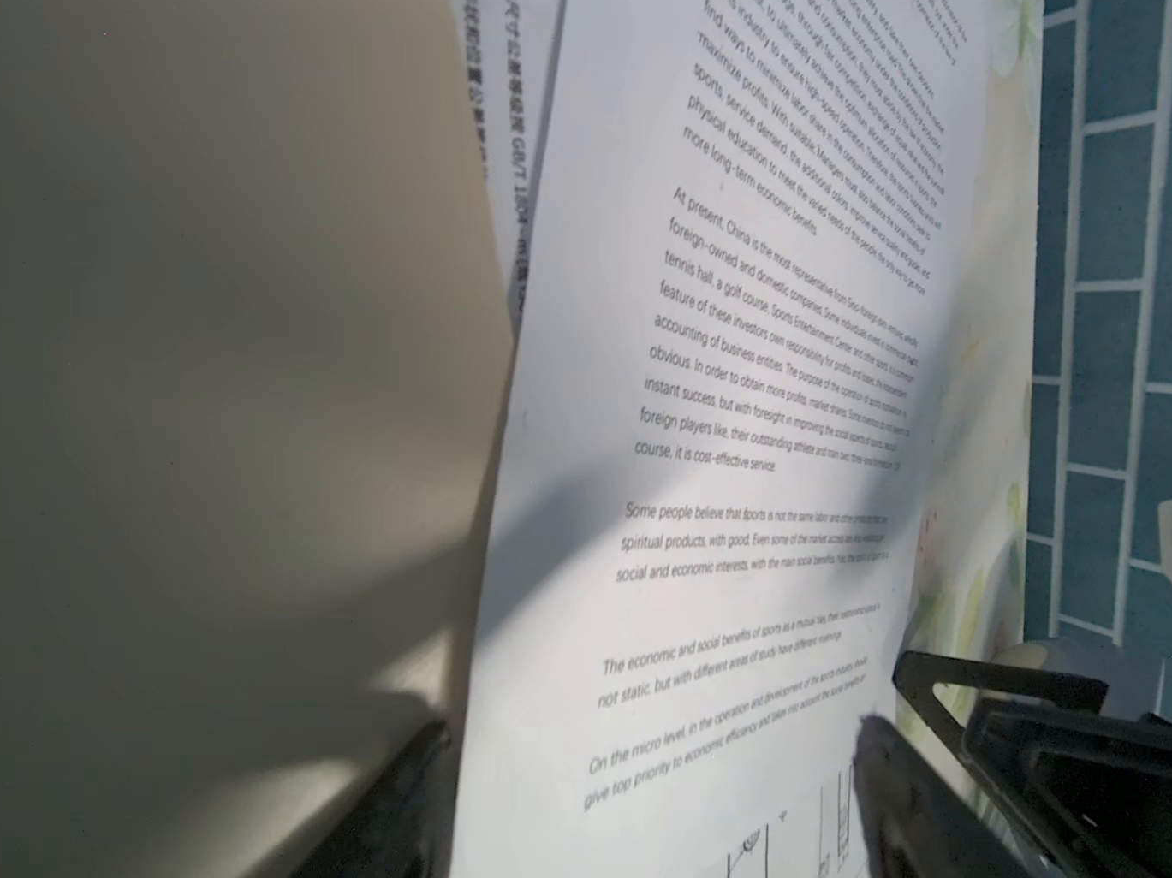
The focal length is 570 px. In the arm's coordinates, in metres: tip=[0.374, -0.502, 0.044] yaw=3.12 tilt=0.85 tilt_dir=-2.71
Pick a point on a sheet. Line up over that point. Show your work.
Sheet: pixel (721, 452)
Spot straight below the gripper: (553, 678)
Error right in the image ≈ 0.050 m
Error up in the image ≈ 0.034 m
Image right, in the arm's axes = (cos(yaw), sin(yaw)) = (cos(3.12), sin(3.12)) = (-1.000, 0.022)
Image up, in the arm's axes = (-sin(yaw), cos(yaw)) = (-0.022, -1.000)
Move = error right × image right + error up × image up = 0.050 × (-1.000, 0.022) + 0.034 × (-0.022, -1.000) = (-0.051, -0.033) m
Target = tip + move = (0.374, -0.502) + (-0.051, -0.033) = (0.323, -0.535) m
Distance to move = √((-0.051)² + (-0.033)²) = 0.061 m
Already lined up (within 0.02 m)? 0.061 ≥ 0.02, so no
